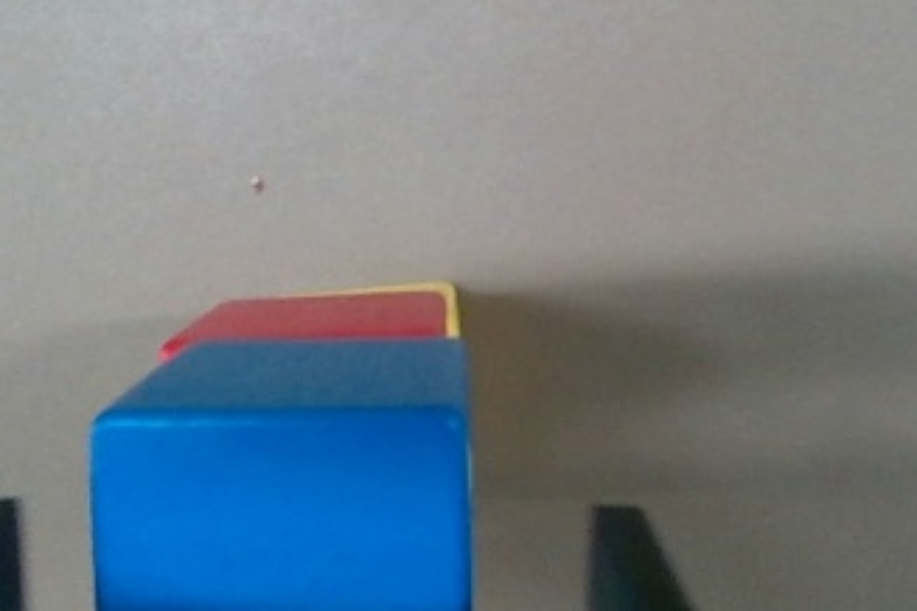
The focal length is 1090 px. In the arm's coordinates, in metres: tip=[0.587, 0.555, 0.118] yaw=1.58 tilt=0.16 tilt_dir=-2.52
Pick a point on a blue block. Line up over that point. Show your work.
Blue block: at (279, 483)
Going straight down, the gripper lands at: (317, 544)
Error right in the image ≈ -0.001 m
Error up in the image ≈ 0.017 m
Image right, in the arm's axes = (cos(yaw), sin(yaw)) = (cos(1.58), sin(1.58)) = (-0.009, 1.000)
Image up, in the arm's axes = (-sin(yaw), cos(yaw)) = (-1.000, -0.009)
Move = error right × image right + error up × image up = -0.001 × (-0.009, 1.000) + 0.017 × (-1.000, -0.009) = (-0.017, -0.001) m
New position = tip + move = (0.587, 0.555) + (-0.017, -0.001) = (0.570, 0.554) m
Length of the move = √((-0.017)² + (-0.001)²) = 0.017 m
Lined up to begin with (within 0.02 m)? 0.017 < 0.02, so yes
